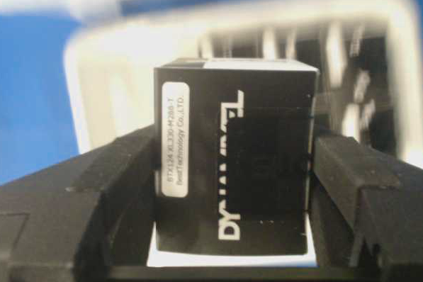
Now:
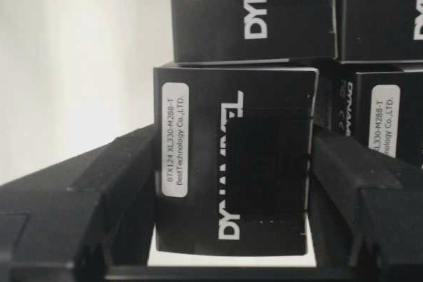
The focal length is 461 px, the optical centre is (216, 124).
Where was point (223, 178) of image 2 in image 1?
moved
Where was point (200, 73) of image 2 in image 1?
moved
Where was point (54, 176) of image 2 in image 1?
on the gripper
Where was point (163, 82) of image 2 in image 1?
moved
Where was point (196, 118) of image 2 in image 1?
moved
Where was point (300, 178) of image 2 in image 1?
moved
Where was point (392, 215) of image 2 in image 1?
on the gripper
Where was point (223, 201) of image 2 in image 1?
moved
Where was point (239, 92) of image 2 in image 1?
moved
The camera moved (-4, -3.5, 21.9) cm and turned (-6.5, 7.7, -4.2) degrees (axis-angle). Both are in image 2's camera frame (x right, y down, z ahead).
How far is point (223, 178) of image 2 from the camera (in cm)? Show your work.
In image 1: it moved, so can't triangulate
Estimated depth: about 14.0 cm
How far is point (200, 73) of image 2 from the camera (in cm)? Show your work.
In image 1: it moved, so can't triangulate
Estimated depth: about 13.5 cm
